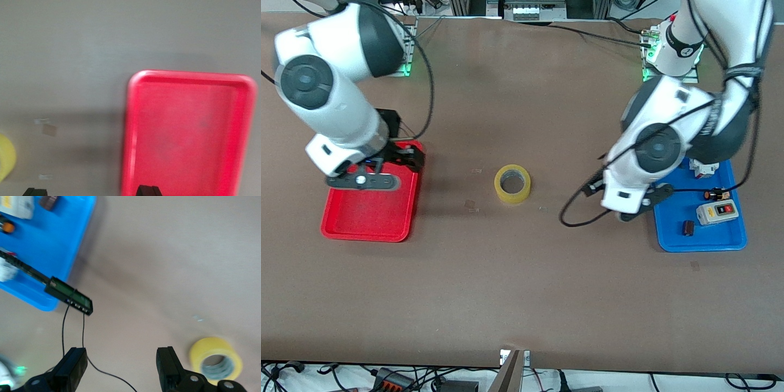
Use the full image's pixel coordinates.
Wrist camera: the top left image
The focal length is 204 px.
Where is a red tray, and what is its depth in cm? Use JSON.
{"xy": [188, 75], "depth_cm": 41.2}
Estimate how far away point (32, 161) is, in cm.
46.0
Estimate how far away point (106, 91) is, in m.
0.432
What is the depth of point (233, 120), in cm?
45.1
